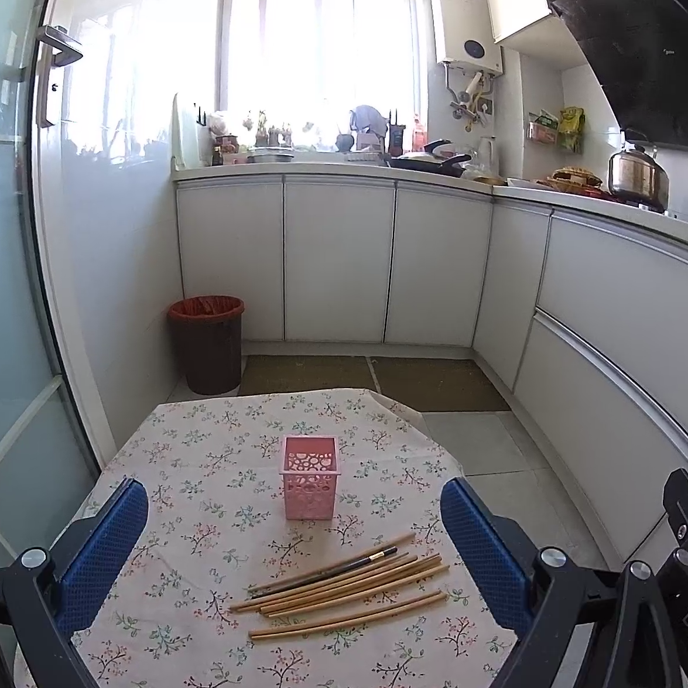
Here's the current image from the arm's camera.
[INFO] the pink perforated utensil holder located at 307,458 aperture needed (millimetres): 68
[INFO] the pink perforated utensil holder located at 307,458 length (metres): 0.119
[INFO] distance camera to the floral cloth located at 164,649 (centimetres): 30.7
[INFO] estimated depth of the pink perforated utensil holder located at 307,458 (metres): 0.510
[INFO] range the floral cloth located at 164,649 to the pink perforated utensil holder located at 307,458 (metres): 0.325
